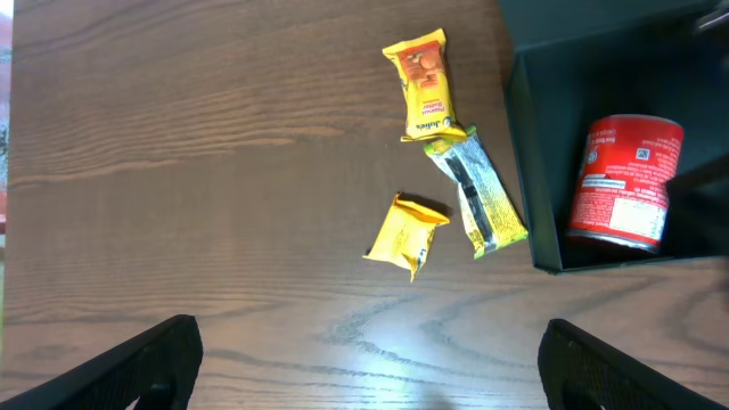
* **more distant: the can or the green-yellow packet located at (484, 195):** The green-yellow packet
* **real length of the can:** 0.099 m
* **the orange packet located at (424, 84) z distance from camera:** 0.366 m
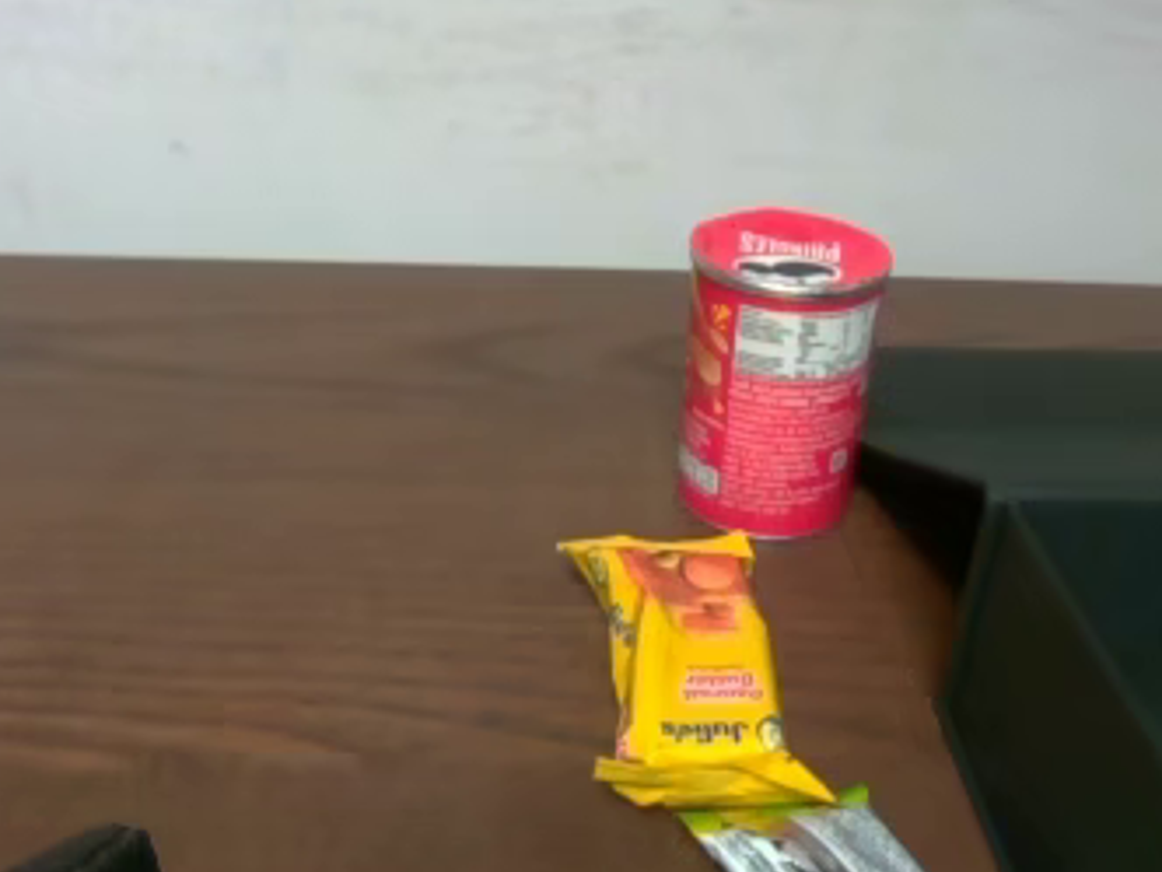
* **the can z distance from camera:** 0.385 m
